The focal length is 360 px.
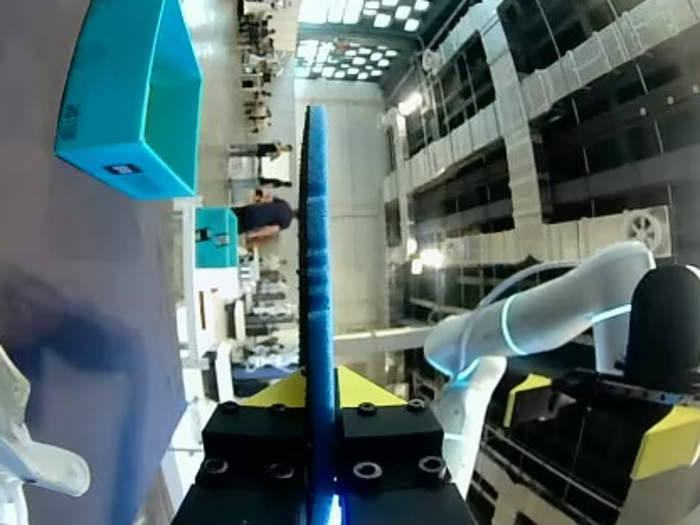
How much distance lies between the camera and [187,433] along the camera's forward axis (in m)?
2.77

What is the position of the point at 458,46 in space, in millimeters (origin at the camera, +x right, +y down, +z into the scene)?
(2228, -4194, 5856)

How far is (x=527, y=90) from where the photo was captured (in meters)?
4.46

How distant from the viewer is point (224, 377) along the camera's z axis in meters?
3.50

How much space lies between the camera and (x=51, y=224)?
34.4cm

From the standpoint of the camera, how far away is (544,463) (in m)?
4.42

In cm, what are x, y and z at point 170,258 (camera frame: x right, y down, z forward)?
(-52.6, -0.5, 95.7)

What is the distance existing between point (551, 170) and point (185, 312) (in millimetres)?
5151

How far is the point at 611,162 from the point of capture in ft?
11.68

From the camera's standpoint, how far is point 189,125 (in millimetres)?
704

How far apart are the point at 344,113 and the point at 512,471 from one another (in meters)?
8.04

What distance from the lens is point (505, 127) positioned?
502.7cm

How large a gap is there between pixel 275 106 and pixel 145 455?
25.155 ft

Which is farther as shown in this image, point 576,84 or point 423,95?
point 423,95

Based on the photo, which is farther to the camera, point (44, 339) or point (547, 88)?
point (547, 88)

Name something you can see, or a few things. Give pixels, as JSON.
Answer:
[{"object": "insole", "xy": [317, 258]}]

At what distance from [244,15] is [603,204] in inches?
297.84

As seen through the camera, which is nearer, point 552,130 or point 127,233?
point 127,233
